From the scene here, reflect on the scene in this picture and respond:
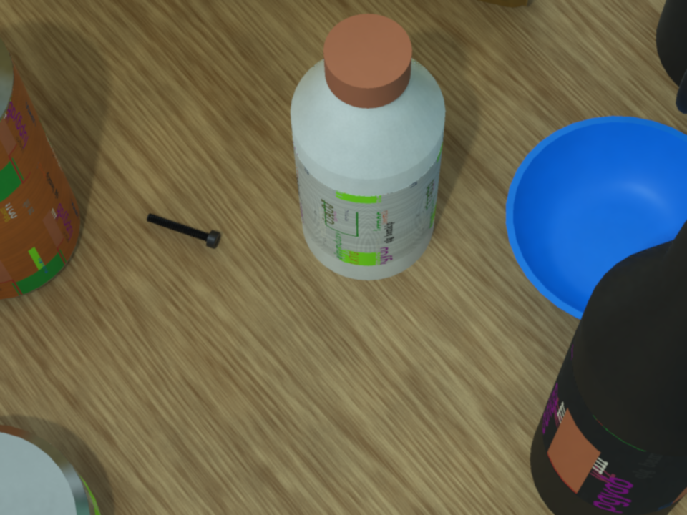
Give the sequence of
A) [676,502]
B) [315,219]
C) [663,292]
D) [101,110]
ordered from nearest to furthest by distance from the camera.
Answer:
[663,292] < [676,502] < [315,219] < [101,110]

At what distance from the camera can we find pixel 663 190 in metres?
0.545

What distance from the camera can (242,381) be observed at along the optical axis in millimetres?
522

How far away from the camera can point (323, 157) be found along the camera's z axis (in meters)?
0.459

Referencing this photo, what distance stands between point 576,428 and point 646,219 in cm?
15.7

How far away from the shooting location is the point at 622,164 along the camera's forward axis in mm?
548

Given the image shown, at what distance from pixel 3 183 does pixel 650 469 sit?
0.246 meters

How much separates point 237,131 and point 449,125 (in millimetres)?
94

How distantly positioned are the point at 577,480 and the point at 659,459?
0.059 metres

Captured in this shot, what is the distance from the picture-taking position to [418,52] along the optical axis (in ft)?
1.925

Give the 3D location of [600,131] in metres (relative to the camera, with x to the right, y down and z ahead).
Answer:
(0.108, -0.053, 0.539)

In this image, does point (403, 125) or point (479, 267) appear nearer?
point (403, 125)

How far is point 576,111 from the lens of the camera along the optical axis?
0.572m

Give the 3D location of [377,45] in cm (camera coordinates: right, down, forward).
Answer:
(1.2, -7.2, 43.5)

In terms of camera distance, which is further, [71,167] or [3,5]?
[3,5]

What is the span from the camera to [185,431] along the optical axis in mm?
514

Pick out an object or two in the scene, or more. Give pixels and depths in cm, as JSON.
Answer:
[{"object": "bowl", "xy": [595, 202], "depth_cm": 54.9}, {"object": "bolt", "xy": [187, 230], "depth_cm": 54.5}]

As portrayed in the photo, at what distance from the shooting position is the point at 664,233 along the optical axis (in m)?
0.542
